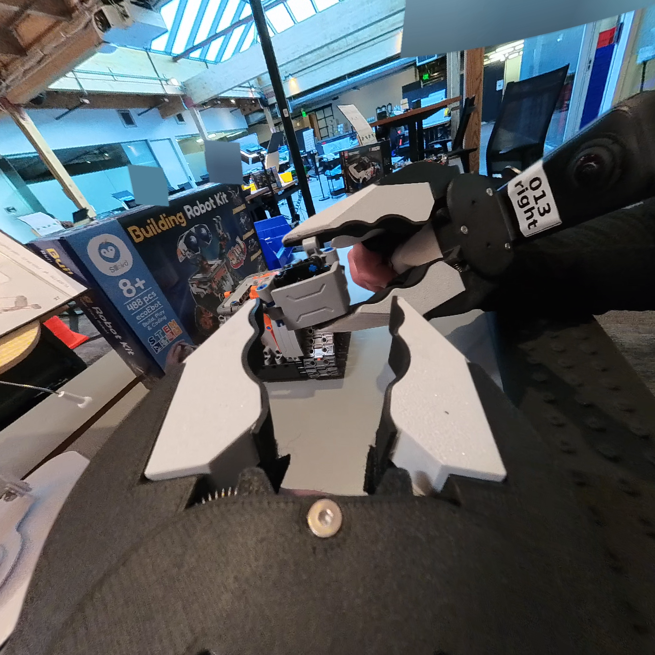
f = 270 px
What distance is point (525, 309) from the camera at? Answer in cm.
about 32.9 cm
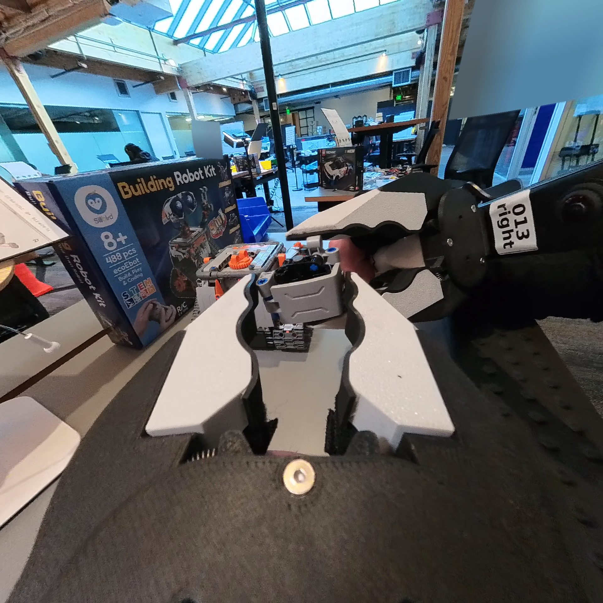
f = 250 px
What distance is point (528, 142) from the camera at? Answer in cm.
about 368.9 cm
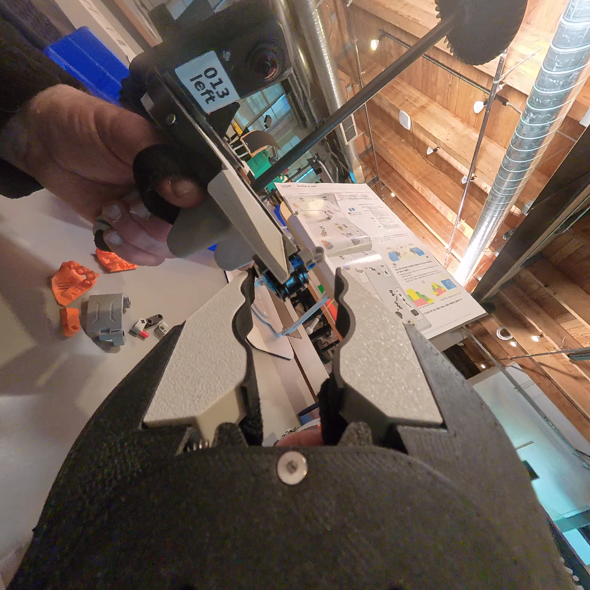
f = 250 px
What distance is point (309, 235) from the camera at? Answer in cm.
about 45.7 cm
